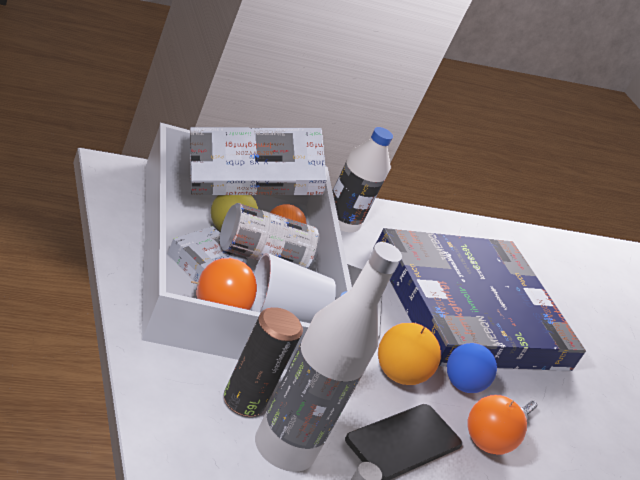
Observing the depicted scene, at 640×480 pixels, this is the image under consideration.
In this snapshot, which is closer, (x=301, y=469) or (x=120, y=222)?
(x=301, y=469)

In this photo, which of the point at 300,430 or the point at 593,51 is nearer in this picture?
the point at 300,430

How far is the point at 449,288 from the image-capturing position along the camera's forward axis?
1.595 metres

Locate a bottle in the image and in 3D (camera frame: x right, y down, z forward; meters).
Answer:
[326,369], at (0.007, 0.137, 1.168)

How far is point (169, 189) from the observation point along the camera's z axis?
1597 mm

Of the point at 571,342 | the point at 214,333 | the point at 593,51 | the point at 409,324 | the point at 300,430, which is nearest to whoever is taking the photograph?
the point at 300,430

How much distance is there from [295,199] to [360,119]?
0.976m

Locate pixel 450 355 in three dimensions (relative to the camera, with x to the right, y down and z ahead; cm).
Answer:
(17.5, 15.5, 148.1)

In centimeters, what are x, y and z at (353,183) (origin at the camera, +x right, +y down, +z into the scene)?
(5.0, -8.4, 164.3)

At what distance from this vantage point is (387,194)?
3738mm

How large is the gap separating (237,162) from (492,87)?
343.5cm

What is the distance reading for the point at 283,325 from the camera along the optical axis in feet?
4.066

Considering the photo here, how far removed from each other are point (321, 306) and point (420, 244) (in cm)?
29.7

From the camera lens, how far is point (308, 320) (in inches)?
56.01

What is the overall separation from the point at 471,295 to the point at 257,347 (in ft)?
1.526

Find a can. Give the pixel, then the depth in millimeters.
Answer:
(268, 236), 1457 millimeters

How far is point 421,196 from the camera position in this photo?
3.815m

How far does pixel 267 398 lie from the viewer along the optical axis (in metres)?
1.289

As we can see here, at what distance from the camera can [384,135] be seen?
5.314 ft
